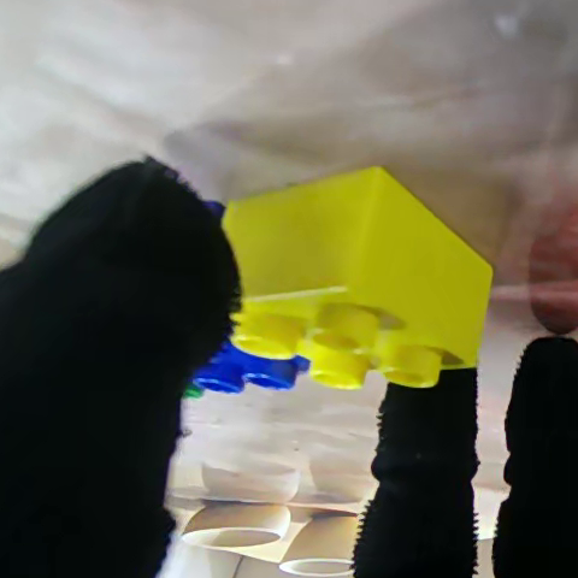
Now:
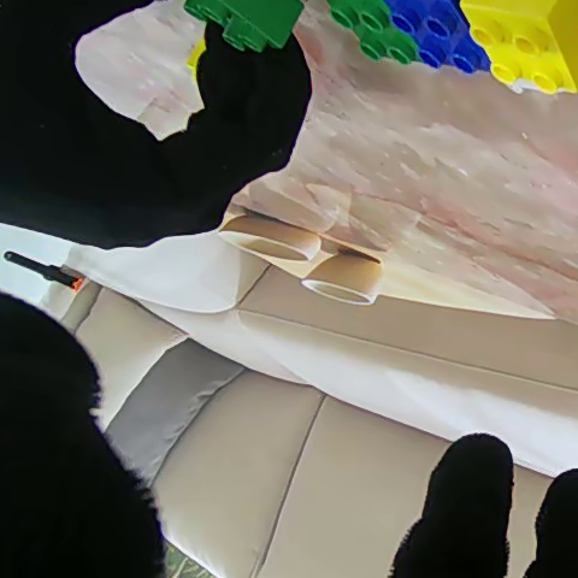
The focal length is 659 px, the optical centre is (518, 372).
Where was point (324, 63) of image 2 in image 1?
hidden
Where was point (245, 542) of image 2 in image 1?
out of view
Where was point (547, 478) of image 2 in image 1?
out of view
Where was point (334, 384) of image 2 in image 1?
out of view
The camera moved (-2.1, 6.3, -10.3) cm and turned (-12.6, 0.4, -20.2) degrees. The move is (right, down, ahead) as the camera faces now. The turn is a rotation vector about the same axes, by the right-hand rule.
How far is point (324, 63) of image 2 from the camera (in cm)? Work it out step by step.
In image 1: hidden, so can't triangulate
Depth ≈ 31.9 cm
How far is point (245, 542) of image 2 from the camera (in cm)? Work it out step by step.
In image 1: out of view, so can't triangulate
Depth ≈ 68.4 cm
